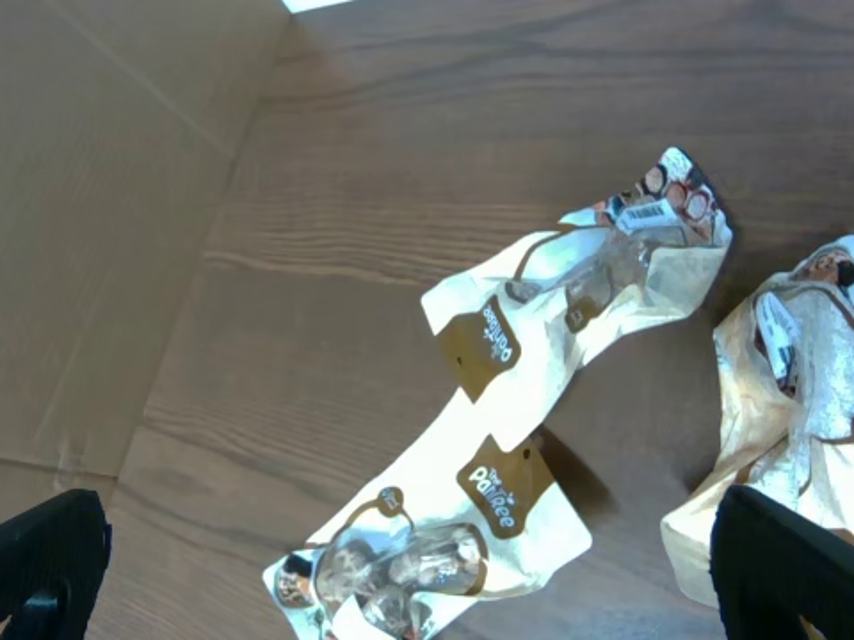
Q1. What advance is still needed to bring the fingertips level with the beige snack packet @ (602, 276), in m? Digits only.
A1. 0.300

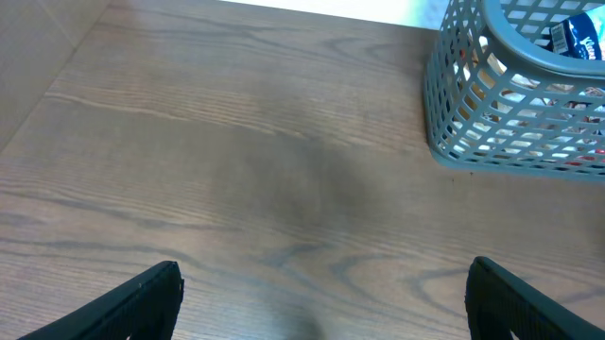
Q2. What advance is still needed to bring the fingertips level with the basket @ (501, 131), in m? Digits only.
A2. 0.333

